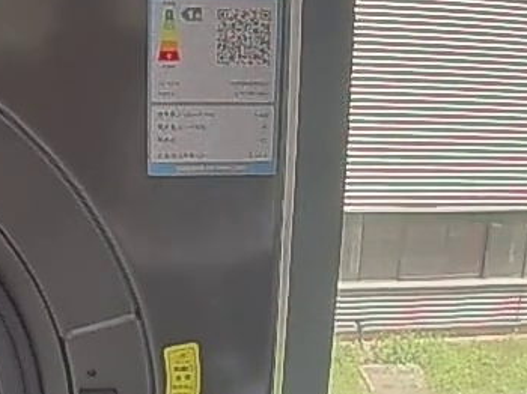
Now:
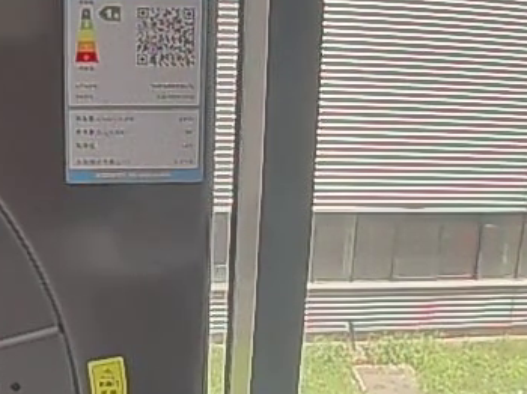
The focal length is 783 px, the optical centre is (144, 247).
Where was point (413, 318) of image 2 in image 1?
[419, 317]
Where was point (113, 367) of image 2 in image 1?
[187, 353]
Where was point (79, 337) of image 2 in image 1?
[155, 324]
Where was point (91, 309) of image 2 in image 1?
[167, 296]
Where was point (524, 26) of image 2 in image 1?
out of view
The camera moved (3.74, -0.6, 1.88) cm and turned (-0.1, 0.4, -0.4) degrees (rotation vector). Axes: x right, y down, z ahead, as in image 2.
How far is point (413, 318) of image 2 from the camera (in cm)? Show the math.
Match in image 1: (419, 317)
Lens distortion: too large to triangulate
Depth ≈ 113.6 cm
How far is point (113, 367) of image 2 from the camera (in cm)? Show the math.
Match in image 1: (187, 353)
Lens distortion: small
Without the rotation = (187, 353) rotated by (0.1, -0.4, 0.4) degrees = (181, 352)
Shift in x = 181 - 113 = 68 px
Pixels from centre = 181 - 144 = 37 px
Depth = (focal length · move right - pixels from centre · move ahead) / shift = (783 · 3.74 - 37 · 1.88) / 68 = (2928.42 - 69.56) / 68 = 2858.86 / 68 = 42.0 cm
